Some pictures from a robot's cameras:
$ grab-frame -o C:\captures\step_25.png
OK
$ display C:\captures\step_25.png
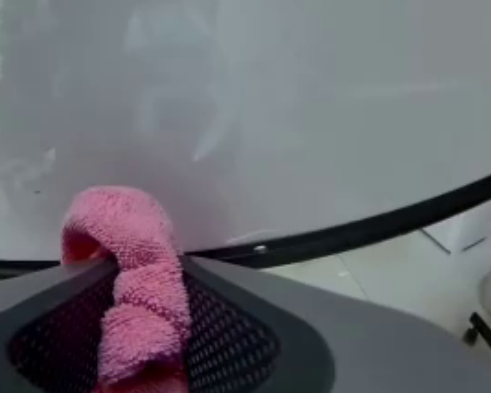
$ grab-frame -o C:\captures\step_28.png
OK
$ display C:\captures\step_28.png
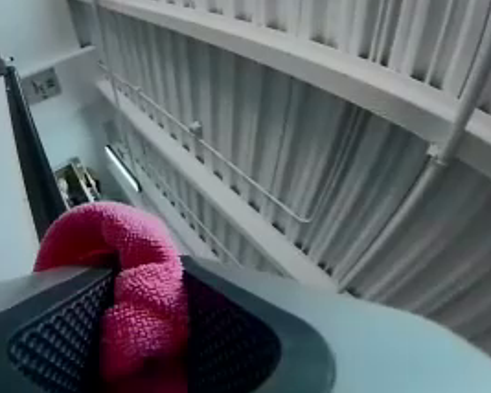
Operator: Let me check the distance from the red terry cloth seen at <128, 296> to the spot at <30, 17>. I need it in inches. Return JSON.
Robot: {"estimate_in": 178.0}
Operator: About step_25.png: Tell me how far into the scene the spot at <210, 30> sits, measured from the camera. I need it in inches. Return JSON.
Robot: {"estimate_in": 10.6}
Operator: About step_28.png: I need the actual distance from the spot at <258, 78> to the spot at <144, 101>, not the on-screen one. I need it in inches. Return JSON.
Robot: {"estimate_in": 80.0}
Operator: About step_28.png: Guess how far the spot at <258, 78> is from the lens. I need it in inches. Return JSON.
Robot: {"estimate_in": 64.4}
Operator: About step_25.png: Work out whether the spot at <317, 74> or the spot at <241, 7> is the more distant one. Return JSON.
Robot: {"estimate": "spot at <317, 74>"}
